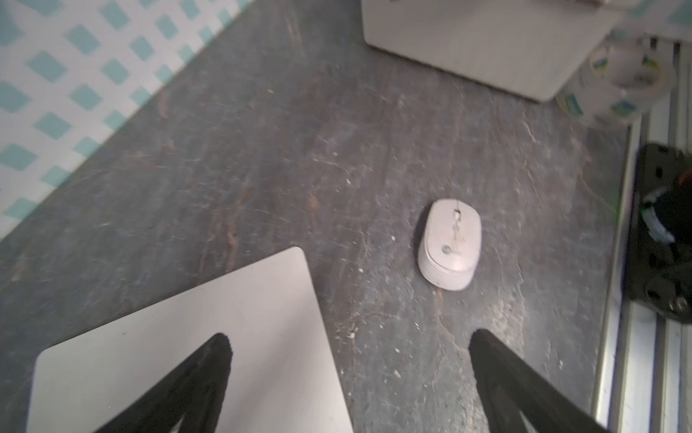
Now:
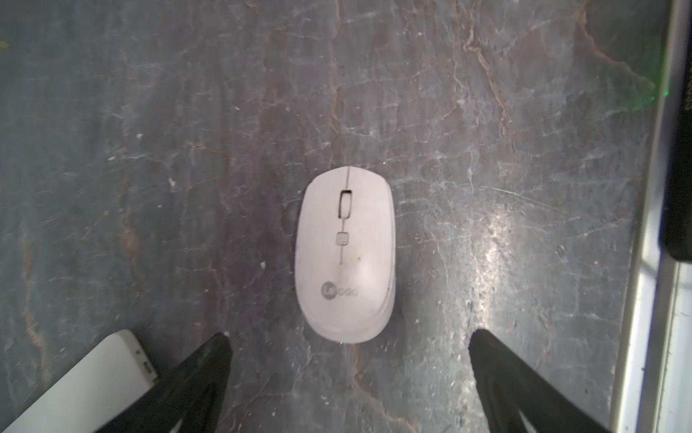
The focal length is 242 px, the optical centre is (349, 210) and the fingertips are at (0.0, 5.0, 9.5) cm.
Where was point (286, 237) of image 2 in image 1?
[410, 227]
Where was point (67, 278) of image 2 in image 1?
[266, 212]
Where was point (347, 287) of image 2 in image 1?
[457, 250]
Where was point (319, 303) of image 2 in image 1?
[439, 254]
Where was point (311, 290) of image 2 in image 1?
[435, 247]
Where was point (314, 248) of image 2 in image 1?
[438, 229]
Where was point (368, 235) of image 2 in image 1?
[469, 231]
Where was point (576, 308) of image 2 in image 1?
[575, 310]
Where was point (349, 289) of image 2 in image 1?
[457, 251]
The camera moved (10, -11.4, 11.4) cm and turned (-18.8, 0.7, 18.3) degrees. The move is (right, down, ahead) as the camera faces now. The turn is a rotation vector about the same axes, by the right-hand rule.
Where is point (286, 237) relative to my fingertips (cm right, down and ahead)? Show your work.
Same point in image 1: (410, 227)
Lens distortion: small
Without the rotation = (410, 227) rotated by (18.8, -0.7, -18.3) degrees = (399, 127)
Disparity in x = 399 − 286 = 113 px
Pixels from centre = 399 − 349 = 50 px
Depth = (focal length × move right − pixels from centre × move ahead) ÷ disparity = (242 × 10 − 50 × 11.4) ÷ 113 = (2420 − 570) ÷ 113 = 1850 ÷ 113 = 16.4 cm
Right of the camera = (x − centre x) × depth ÷ focal length = (286 − 349) × 16.4 ÷ 242 = -4.3 cm
Down from the camera = (y − centre y) × depth ÷ focal length = (237 − 210) × 16.4 ÷ 242 = 1.8 cm
From the fingertips = (right, down, depth) − fingertips = (-4.3, 1.8, 16.4) − (0.0, 5.0, 9.5) = (-4.3, -3.2, 6.9) cm
Would the fingertips close on that exact spot? no
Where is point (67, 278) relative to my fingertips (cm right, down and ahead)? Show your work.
Same point in image 1: (266, 212)
Lens distortion: small
Without the rotation = (266, 212) rotated by (18.8, -0.7, -18.3) degrees = (252, 160)
Disparity in x = 252 − 67 = 185 px
Pixels from centre = 252 − 349 = -97 px
Depth = (focal length × move right − pixels from centre × move ahead) ÷ disparity = (242 × 10 − (-97) × 11.4) ÷ 185 = (2420 − (-1105.8)) ÷ 185 = 3525.8 ÷ 185 = 19.1 cm
Right of the camera ≈ -22.3 cm
Down from the camera ≈ 5.0 cm
From the fingertips = (right, down, depth) − fingertips = (-22.3, 5.0, 19.1) − (0.0, 5.0, 9.5) = (-22.3, 0.0, 9.6) cm
Would the fingertips close on that exact spot? no
